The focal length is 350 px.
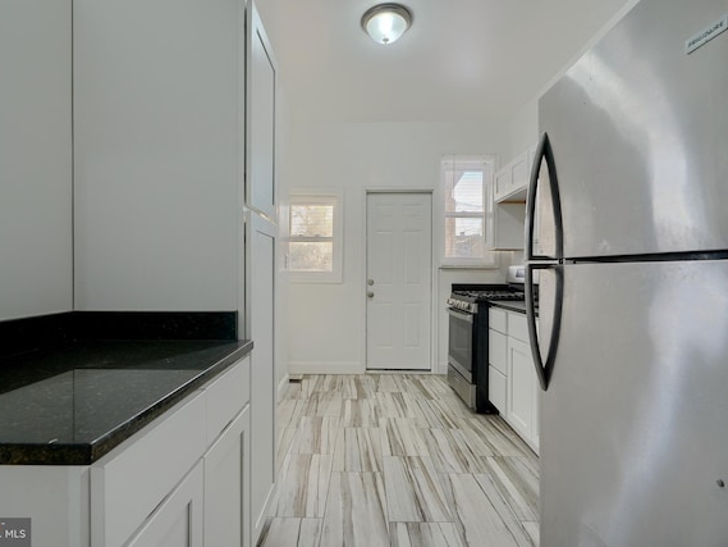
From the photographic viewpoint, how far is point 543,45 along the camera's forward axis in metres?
2.69

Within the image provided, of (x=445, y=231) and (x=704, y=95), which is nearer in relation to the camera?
(x=704, y=95)

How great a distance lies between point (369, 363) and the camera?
4071mm

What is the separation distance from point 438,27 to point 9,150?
101 inches

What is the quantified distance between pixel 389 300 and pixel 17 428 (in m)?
3.67

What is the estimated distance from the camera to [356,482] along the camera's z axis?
76.0 inches

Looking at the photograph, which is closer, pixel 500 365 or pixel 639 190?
pixel 639 190

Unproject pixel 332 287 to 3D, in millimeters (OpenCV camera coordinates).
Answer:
(-376, 163, 3987)

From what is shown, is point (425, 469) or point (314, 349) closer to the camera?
point (425, 469)

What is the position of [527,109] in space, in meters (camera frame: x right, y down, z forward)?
(1.62, -1.63, 3.52)

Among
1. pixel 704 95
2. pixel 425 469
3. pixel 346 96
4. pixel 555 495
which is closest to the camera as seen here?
pixel 704 95

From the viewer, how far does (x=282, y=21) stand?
2.40 meters

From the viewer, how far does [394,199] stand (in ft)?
13.4

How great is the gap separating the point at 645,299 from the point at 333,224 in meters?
3.41

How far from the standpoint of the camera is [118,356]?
961 millimetres

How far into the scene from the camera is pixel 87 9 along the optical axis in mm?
1173

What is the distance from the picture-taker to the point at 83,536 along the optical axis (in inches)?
19.0

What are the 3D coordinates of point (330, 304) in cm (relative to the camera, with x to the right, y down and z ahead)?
(-39, 35, 399)

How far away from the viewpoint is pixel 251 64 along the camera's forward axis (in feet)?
4.10

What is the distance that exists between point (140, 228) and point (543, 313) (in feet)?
4.61

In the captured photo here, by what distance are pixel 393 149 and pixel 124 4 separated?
312 centimetres

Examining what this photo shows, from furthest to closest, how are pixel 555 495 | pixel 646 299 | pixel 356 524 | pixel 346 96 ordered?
pixel 346 96
pixel 356 524
pixel 555 495
pixel 646 299

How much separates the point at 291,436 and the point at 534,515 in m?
1.54
